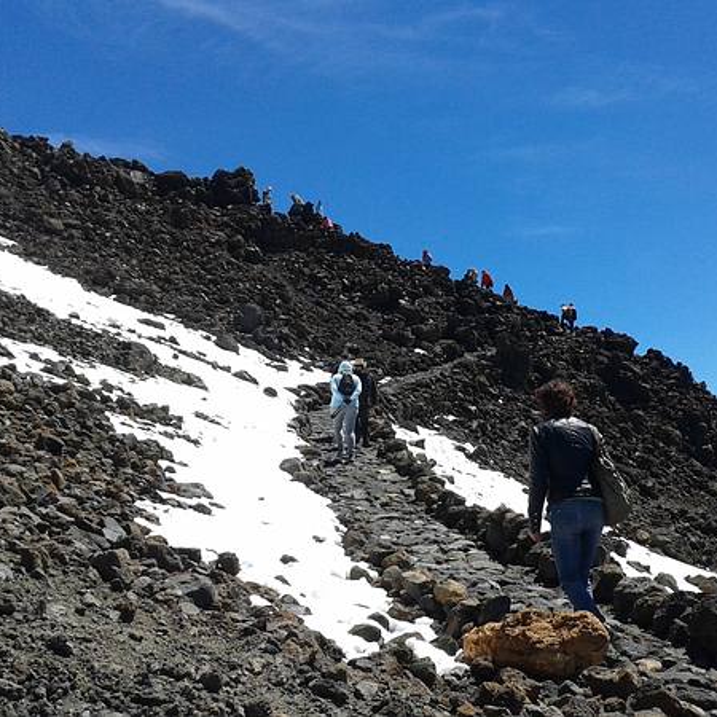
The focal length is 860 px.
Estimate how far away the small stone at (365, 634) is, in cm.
744.9
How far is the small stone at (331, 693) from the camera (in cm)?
547.3
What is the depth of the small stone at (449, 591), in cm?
857.8
